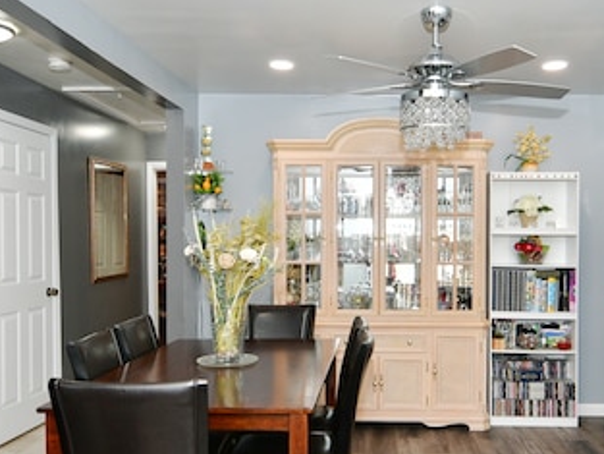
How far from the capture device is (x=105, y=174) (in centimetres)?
603

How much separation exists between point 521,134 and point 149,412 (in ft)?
12.5

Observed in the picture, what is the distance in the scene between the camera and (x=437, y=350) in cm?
452

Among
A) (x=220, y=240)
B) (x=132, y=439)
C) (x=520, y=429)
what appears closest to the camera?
(x=132, y=439)

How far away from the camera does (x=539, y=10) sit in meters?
3.19

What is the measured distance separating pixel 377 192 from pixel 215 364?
2.20 meters

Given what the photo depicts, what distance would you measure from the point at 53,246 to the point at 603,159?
4.02m

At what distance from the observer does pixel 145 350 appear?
327cm

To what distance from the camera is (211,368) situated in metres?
2.81

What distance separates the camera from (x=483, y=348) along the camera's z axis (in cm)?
448

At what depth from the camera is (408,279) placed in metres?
4.67

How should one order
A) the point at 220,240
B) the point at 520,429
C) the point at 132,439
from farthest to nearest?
the point at 520,429
the point at 220,240
the point at 132,439

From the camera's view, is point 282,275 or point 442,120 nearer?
point 442,120

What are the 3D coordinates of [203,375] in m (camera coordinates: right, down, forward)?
(-0.38, 0.58, 2.65)

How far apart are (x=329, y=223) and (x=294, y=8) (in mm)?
1765

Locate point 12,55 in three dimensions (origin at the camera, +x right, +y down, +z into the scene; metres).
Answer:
(-1.68, -1.00, 4.20)

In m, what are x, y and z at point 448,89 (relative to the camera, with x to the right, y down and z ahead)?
(0.65, -0.60, 3.00)

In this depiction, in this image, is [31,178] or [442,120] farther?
[31,178]

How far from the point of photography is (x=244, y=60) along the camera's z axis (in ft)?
13.7

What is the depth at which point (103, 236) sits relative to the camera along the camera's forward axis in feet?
19.6

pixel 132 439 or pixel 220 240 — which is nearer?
pixel 132 439

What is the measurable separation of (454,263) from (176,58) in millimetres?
2227

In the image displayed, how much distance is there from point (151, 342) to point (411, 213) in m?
2.10
